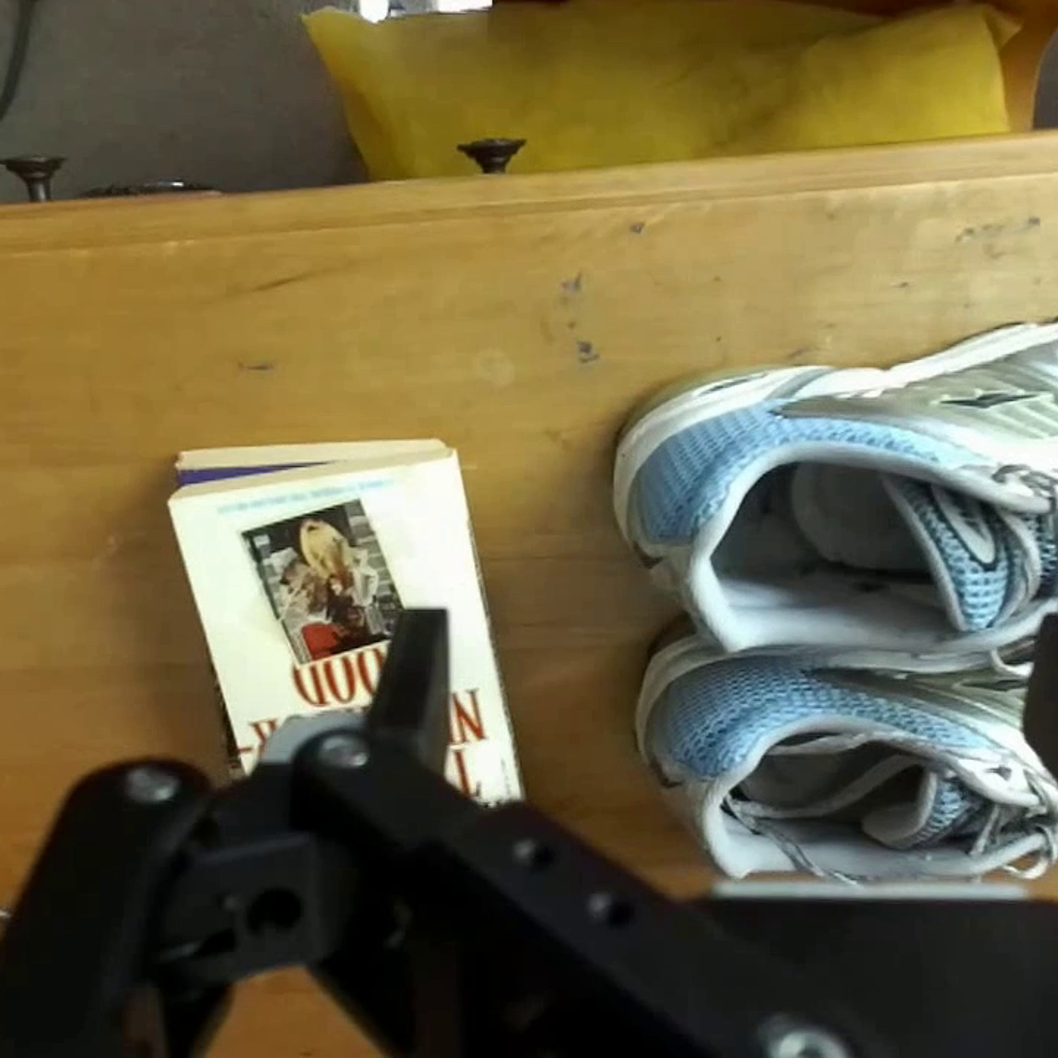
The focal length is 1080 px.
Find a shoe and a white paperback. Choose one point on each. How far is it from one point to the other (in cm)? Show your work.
Shoe: at (872, 512), depth ≈ 37.7 cm
White paperback: at (324, 526), depth ≈ 39.5 cm
Difference across the image ≈ 19.5 cm
Depth difference = 39.5 − 37.7 = 1.8 cm
Distance = √(difference across the image² + depth difference²) = √(19.5² + 1.8²) = 19.6 cm
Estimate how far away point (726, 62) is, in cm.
63.2
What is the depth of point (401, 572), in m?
0.40
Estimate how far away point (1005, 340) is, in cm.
39.4
